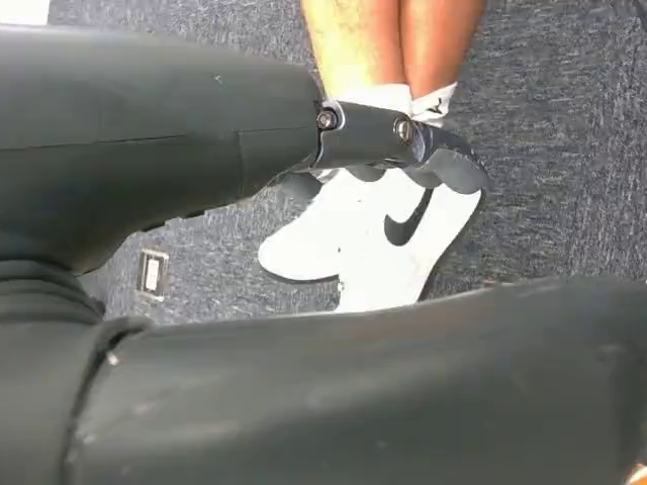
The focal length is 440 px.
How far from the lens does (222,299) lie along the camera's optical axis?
33.10 inches

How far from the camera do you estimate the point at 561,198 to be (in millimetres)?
474

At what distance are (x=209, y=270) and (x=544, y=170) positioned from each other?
61.7 centimetres

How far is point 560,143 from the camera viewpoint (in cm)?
47.9

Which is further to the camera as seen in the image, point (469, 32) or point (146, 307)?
point (146, 307)

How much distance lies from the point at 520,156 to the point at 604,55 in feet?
0.438

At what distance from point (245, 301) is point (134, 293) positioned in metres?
0.321

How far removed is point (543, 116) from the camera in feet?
1.610

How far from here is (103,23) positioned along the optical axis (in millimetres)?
1058

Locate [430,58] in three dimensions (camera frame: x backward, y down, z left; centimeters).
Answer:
(-42.7, -18.1, -10.5)

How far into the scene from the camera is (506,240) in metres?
0.503

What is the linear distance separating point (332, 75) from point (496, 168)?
0.232 metres

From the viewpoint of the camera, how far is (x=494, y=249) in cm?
51.0

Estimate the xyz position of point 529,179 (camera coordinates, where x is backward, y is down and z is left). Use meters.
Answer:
(-0.494, -0.072, -0.236)

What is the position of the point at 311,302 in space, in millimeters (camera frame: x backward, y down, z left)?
(-729, 100, 19)

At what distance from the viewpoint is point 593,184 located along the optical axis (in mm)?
458

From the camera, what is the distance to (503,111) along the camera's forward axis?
51.5cm

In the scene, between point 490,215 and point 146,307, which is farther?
point 146,307

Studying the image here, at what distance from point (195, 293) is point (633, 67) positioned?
776 mm
